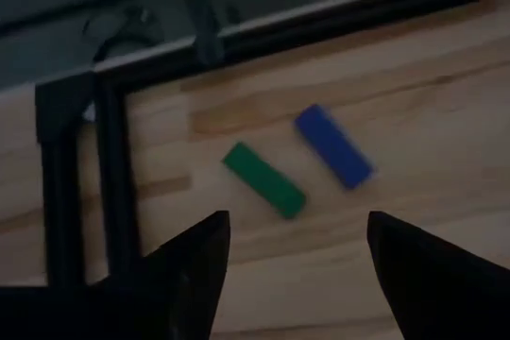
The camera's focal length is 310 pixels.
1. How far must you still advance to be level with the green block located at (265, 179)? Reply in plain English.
The gripper's remaining advance to be level with the green block located at (265, 179) is 14.0 centimeters.
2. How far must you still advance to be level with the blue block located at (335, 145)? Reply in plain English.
The gripper's remaining advance to be level with the blue block located at (335, 145) is 14.9 centimeters.
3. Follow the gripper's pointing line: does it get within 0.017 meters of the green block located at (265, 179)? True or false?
False.
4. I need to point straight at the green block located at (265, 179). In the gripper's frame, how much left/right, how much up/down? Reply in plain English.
Aligning the claw with the green block located at (265, 179) in the gripper frame takes 1.6 centimeters to the left and 3.7 centimeters down.
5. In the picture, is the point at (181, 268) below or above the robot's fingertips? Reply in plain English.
In the picture, the point at (181, 268) is below the robot's fingertips.
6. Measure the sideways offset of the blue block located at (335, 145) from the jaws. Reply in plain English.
The sideways correction needed to align the end effector with the blue block located at (335, 145) is 4.2 centimeters to the right.
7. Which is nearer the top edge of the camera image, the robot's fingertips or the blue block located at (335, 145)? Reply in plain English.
The blue block located at (335, 145) is nearer the top of the camera image than the robot's fingertips.
